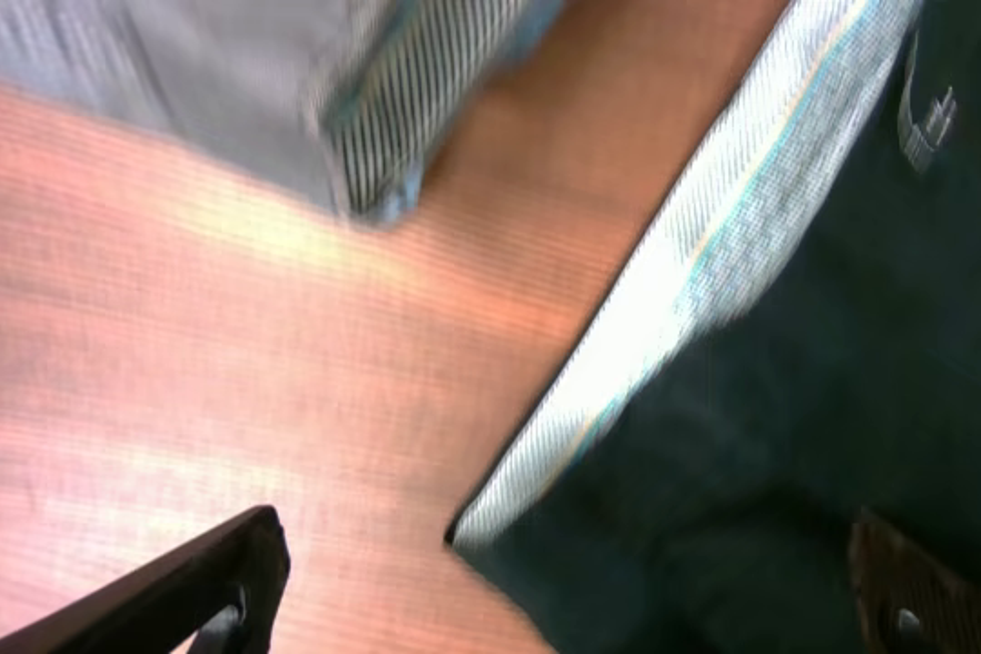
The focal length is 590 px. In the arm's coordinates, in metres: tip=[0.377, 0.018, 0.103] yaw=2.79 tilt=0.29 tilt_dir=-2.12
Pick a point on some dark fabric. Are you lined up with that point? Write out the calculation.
Dark fabric: at (923, 389)
Spot straight below the gripper: (550, 370)
Offset right in the picture: about 0.139 m
Offset up in the picture: about -0.008 m
Picture right, in the arm's axes = (cos(yaw), sin(yaw)) = (cos(2.79), sin(2.79)) = (-0.939, 0.344)
Picture up, in the arm's axes = (-sin(yaw), cos(yaw)) = (-0.344, -0.939)
Move = offset right * picture right + offset up * picture up = 0.139 * (-0.939, 0.344) + (-0.008) * (-0.344, -0.939) = (-0.128, 0.055) m
Target = tip + move = (0.377, 0.018) + (-0.128, 0.055) = (0.249, 0.073) m
Length of the move = sqrt((-0.128)^2 + 0.055^2) = 0.139 m
Lined up (within 0.02 m)? 0.139 >= 0.02, so no
